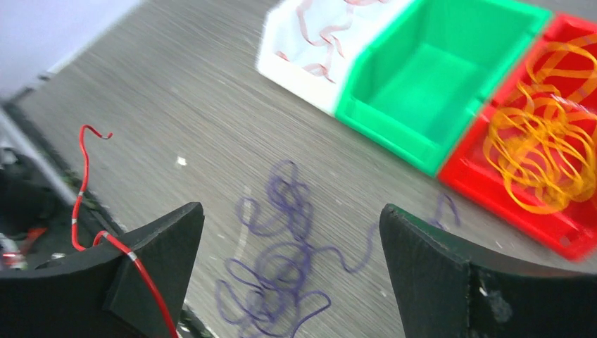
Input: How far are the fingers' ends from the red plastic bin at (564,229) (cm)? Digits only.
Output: 22.7
